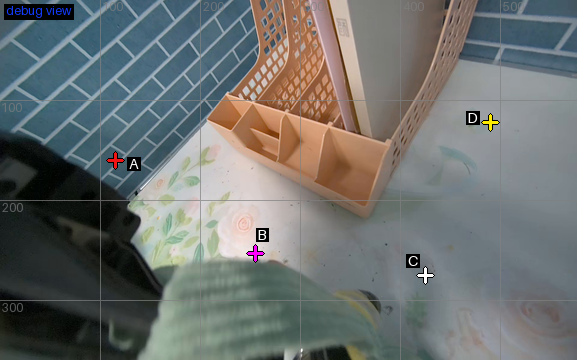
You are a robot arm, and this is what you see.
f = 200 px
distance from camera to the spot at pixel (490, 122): 30 centimetres
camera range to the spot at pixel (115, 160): 53 centimetres
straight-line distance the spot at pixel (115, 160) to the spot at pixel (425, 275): 70 centimetres
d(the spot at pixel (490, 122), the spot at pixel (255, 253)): 41 centimetres
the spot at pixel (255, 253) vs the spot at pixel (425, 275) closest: the spot at pixel (425, 275)
